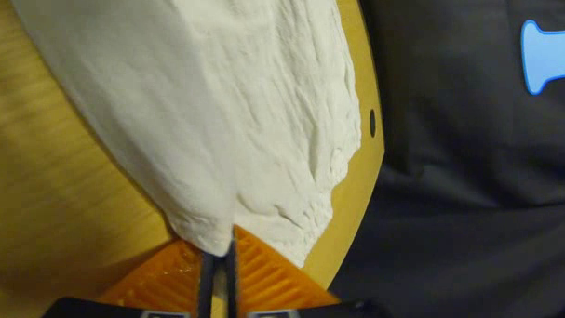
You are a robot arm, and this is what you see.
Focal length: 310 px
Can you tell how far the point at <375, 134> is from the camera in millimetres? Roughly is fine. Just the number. 580
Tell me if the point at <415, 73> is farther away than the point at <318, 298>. Yes
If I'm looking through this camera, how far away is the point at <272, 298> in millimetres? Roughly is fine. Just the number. 92
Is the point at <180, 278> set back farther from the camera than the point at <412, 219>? No
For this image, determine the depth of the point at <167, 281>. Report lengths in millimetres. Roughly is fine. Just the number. 95
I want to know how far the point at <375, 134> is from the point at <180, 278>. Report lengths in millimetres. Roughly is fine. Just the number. 540
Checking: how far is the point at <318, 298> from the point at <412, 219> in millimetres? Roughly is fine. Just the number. 807
